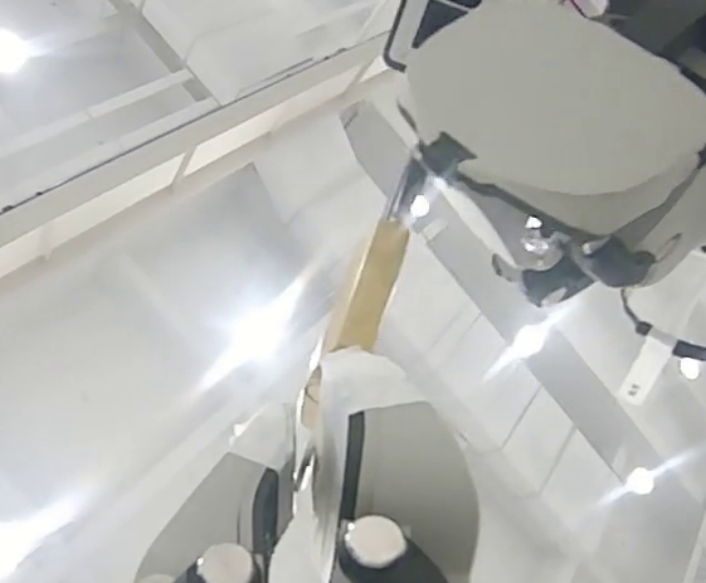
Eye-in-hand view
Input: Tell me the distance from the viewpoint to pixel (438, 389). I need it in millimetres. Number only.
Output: 4089
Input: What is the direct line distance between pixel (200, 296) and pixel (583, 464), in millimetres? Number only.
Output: 2993
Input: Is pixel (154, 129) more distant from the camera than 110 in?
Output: yes
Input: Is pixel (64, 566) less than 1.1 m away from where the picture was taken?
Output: no
